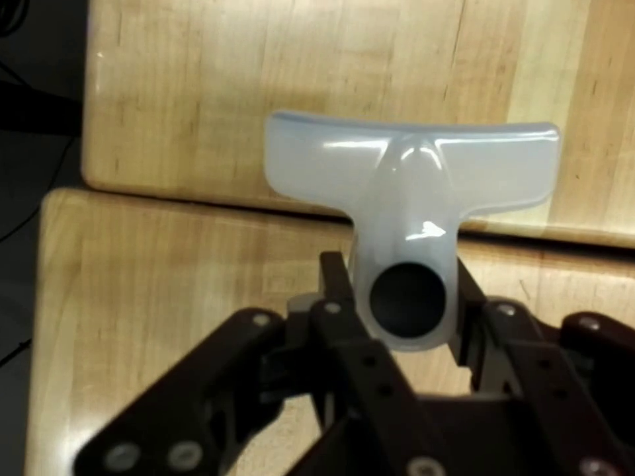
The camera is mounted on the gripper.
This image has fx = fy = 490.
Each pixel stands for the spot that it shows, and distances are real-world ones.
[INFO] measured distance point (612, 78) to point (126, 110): 209 mm
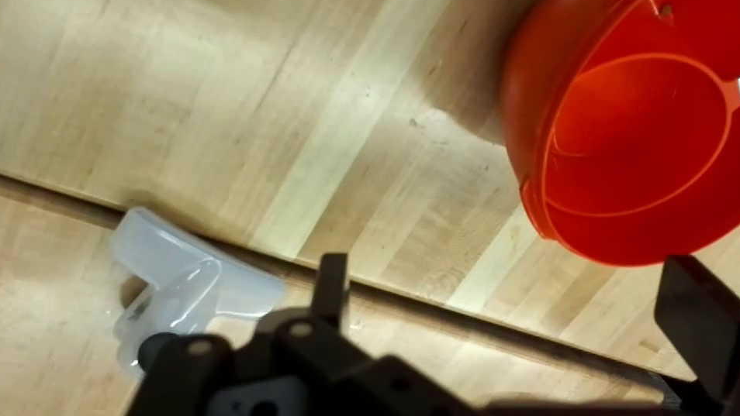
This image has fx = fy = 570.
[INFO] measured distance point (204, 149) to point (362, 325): 148 mm
